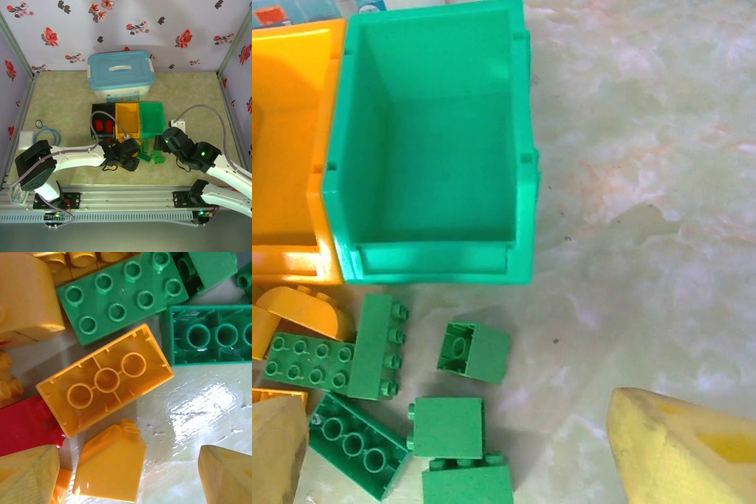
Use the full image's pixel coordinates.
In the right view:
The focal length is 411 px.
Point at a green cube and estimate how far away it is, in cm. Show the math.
Pixel: (474, 352)
Edge pixels: (442, 343), (507, 359)
Size in pixels = √((507 − 442)² + (359 − 343)²) = 67 px
Actual size ≈ 4.3 cm
Distance from the camera = focal length × actual size / size in pixels = 411 × 4.3 / 67 = 26.4 cm
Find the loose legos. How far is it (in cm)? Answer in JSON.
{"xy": [335, 363], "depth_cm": 26.3}
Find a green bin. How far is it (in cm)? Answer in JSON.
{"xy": [430, 158], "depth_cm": 32.3}
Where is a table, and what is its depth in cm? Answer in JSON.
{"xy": [657, 211], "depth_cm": 28.3}
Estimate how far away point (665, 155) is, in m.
0.296
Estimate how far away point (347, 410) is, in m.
0.259
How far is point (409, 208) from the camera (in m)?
0.311
